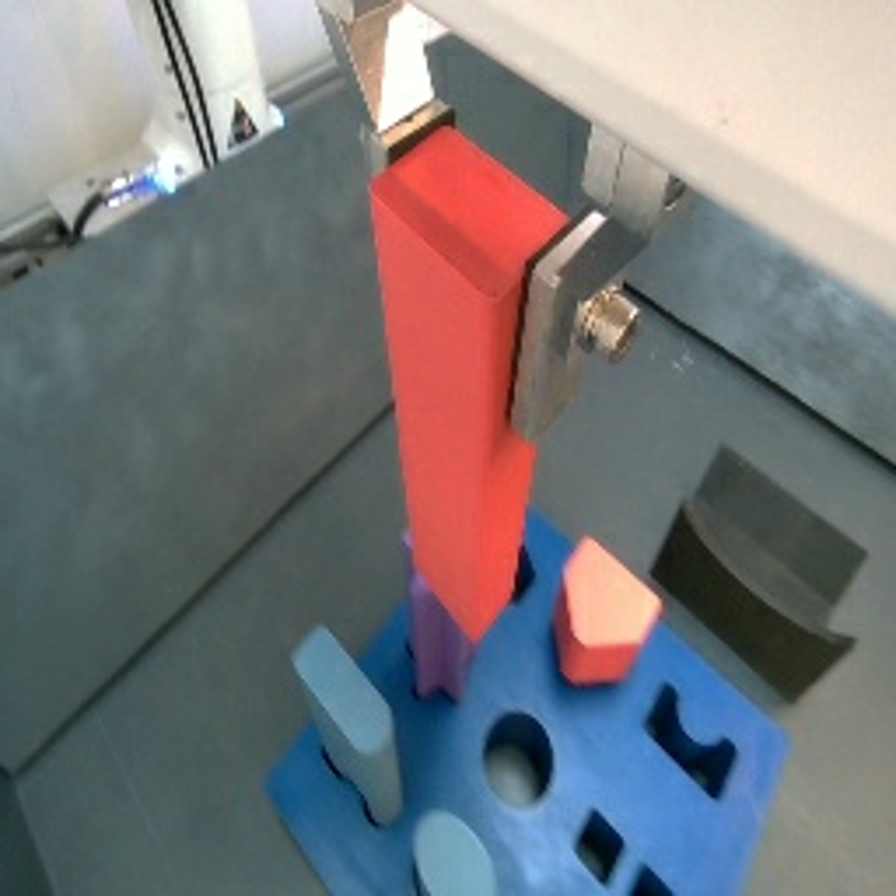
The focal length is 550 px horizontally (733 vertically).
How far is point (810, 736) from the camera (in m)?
0.384
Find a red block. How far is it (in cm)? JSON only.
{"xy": [456, 232], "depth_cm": 11.8}
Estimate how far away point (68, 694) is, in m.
0.379
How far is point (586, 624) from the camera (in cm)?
31.7
